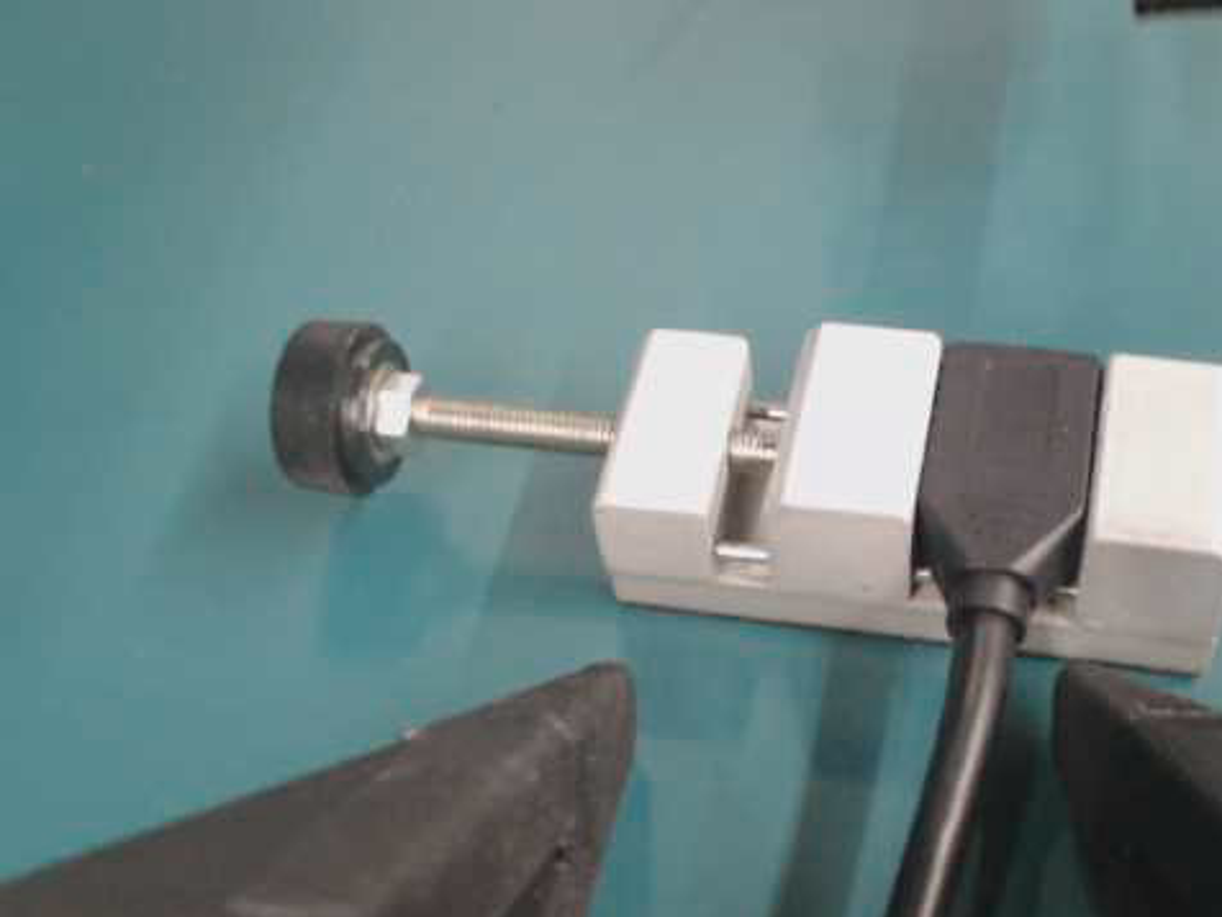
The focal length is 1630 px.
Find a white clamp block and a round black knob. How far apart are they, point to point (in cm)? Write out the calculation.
White clamp block: at (658, 499), depth ≈ 16.7 cm
Round black knob: at (335, 360), depth ≈ 17.1 cm
Gap in the image plane ≈ 3.7 cm
Depth gap = 17.1 - 16.7 = 0.4 cm
Total distance = √(gap in the image plane² + depth gap²) = √(3.7² + 0.4²) = 3.7 cm
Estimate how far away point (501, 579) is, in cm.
18.7
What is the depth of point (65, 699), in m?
0.181
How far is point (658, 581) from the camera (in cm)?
17.6
